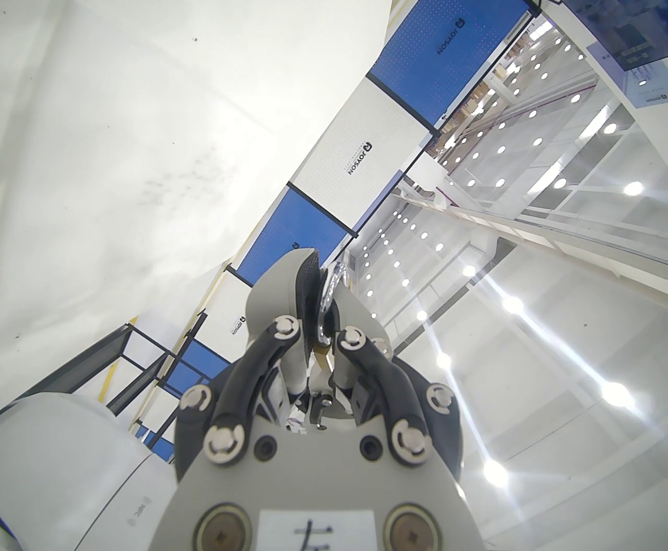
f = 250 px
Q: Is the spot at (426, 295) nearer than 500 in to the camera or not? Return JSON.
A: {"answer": true}
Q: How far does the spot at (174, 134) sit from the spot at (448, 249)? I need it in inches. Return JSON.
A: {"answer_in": 417}
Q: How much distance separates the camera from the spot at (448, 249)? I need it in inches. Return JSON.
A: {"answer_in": 376}
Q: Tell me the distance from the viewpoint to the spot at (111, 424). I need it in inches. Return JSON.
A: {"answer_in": 15}
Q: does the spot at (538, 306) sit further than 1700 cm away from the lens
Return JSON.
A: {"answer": false}
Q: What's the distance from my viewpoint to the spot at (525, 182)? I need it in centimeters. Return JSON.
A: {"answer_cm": 813}
